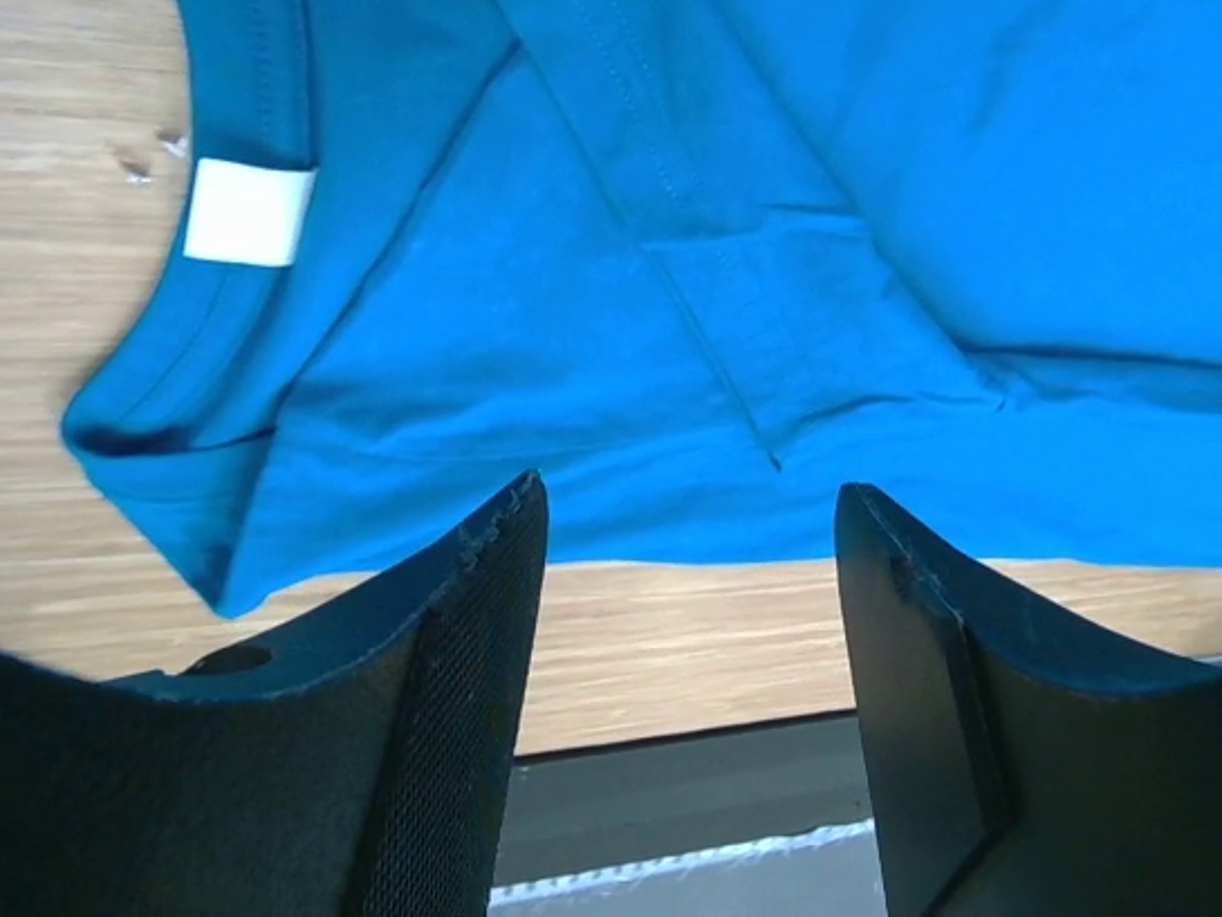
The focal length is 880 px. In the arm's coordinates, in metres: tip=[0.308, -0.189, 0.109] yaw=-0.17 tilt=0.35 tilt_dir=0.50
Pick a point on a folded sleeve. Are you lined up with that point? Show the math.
Folded sleeve: pixel (738, 267)
Where the gripper would land: (595, 231)
Offset right in the picture ≈ 0.037 m
Offset up in the picture ≈ -0.015 m
Picture right, in the arm's axes = (cos(yaw), sin(yaw)) = (cos(-0.17), sin(-0.17)) = (0.986, -0.169)
Picture up, in the arm's axes = (-sin(yaw), cos(yaw)) = (0.169, 0.986)
Move = offset right × picture right + offset up × picture up = 0.037 × (0.986, -0.169) + (-0.015) × (0.169, 0.986) = (0.034, -0.021) m
New position = tip + move = (0.308, -0.189) + (0.034, -0.021) = (0.342, -0.210) m
Length of the move = √(0.034² + (-0.021)²) = 0.040 m
Lined up (within 0.02 m)? 0.040 ≥ 0.02, so no
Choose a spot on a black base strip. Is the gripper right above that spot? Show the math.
Black base strip: pixel (671, 783)
Where the gripper would land: (595, 231)
Offset right in the picture ≈ 0.015 m
Offset up in the picture ≈ -0.295 m
Picture right, in the arm's axes = (cos(yaw), sin(yaw)) = (cos(-0.17), sin(-0.17)) = (0.986, -0.169)
Picture up, in the arm's axes = (-sin(yaw), cos(yaw)) = (0.169, 0.986)
Move = offset right × picture right + offset up × picture up = 0.015 × (0.986, -0.169) + (-0.295) × (0.169, 0.986) = (-0.035, -0.293) m
New position = tip + move = (0.308, -0.189) + (-0.035, -0.293) = (0.273, -0.482) m
Length of the move = √((-0.035)² + (-0.293)²) = 0.295 m
Lined up (within 0.02 m)? 0.295 ≥ 0.02, so no
